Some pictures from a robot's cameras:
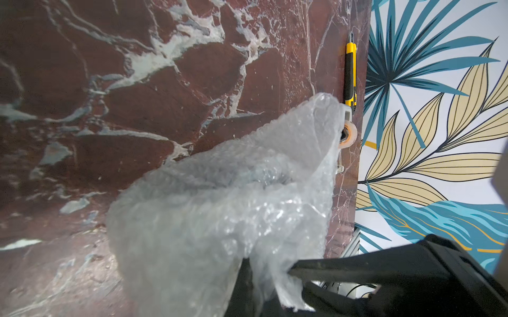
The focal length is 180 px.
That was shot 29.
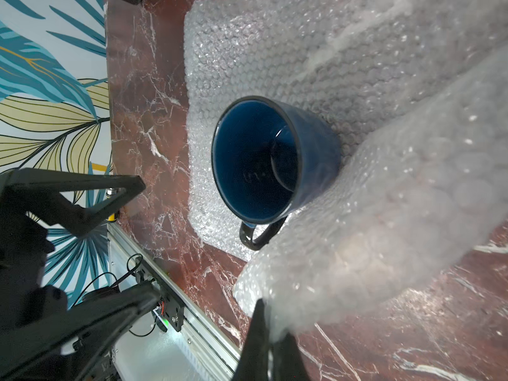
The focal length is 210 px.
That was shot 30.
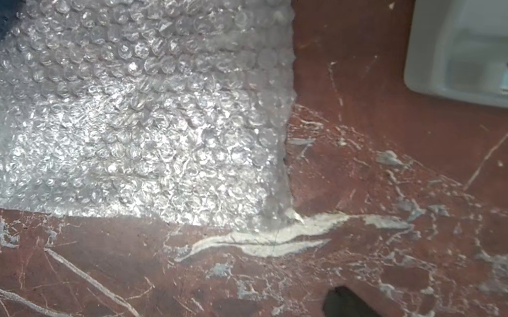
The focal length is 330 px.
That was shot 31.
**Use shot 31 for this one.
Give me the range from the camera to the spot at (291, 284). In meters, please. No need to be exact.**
Around 0.22 meters.

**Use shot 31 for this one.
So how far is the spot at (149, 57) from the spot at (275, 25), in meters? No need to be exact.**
Approximately 0.07 meters.

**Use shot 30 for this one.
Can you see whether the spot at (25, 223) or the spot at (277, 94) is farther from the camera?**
It's the spot at (277, 94).

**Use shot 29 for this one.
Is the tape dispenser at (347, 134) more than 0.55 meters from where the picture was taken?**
No.

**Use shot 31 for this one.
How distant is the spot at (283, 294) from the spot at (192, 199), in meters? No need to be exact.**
Just about 0.07 meters.

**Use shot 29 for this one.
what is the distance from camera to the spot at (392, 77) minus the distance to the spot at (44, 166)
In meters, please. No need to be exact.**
0.42 meters more distance.

